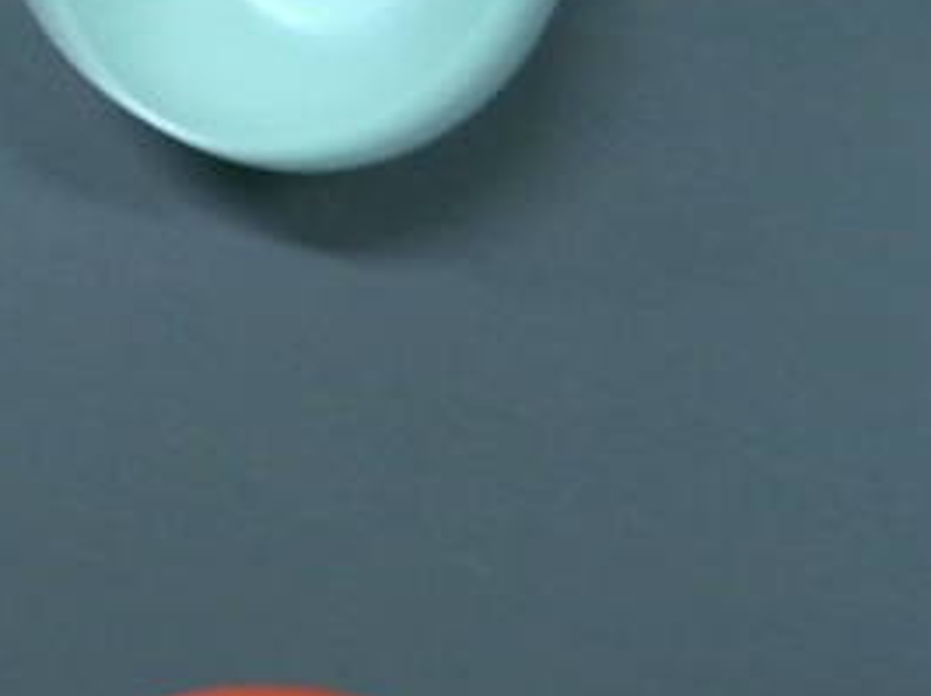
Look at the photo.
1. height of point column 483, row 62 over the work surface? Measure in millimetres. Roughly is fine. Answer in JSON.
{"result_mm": 44}
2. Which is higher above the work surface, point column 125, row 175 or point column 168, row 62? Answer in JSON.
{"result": "point column 168, row 62"}
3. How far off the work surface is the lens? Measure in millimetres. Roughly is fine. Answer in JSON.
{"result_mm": 398}
